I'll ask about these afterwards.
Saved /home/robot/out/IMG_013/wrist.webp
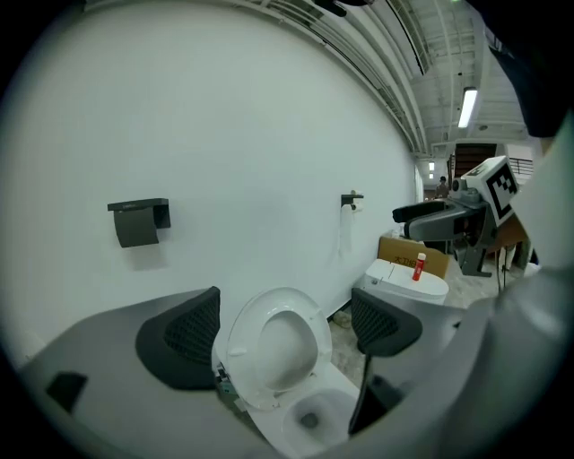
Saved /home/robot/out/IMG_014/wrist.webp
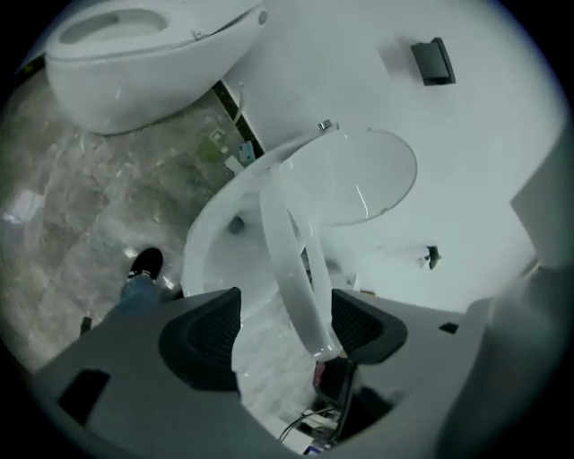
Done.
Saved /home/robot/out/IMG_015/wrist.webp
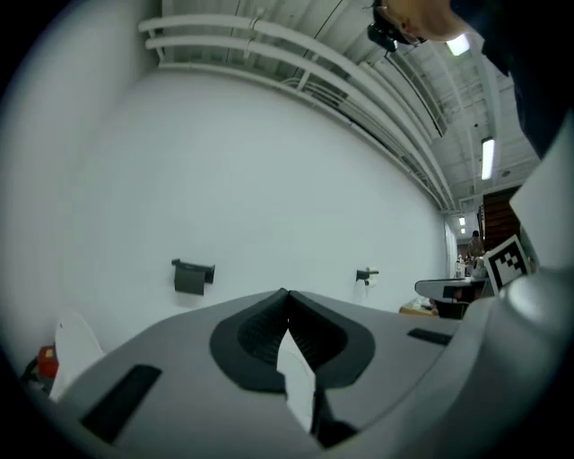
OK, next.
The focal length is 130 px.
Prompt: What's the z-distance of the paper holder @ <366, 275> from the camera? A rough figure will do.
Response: 89 centimetres.

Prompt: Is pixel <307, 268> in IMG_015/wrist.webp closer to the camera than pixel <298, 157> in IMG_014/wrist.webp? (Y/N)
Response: N.

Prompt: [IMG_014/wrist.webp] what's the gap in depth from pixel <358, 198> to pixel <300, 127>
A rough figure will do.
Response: 17 centimetres.

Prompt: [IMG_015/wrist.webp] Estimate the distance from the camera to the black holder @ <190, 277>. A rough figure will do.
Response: 46 centimetres.

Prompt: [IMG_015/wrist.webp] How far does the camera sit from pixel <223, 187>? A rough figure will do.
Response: 67 centimetres.

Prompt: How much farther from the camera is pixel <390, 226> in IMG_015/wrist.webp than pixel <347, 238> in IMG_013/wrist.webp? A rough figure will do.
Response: 32 centimetres.

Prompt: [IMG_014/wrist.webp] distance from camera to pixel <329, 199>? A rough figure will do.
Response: 49 centimetres.

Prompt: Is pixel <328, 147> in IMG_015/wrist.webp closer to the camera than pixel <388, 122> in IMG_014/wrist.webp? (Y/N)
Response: N.

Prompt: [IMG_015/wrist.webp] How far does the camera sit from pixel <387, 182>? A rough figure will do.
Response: 135 centimetres.

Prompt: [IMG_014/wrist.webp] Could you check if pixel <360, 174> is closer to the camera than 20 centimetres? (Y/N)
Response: N.

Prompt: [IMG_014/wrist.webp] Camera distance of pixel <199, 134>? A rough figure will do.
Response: 55 centimetres.

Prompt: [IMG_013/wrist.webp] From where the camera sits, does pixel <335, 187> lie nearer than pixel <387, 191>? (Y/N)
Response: Y.

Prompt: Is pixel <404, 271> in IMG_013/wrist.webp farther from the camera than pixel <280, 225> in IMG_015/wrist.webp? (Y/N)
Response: Y.

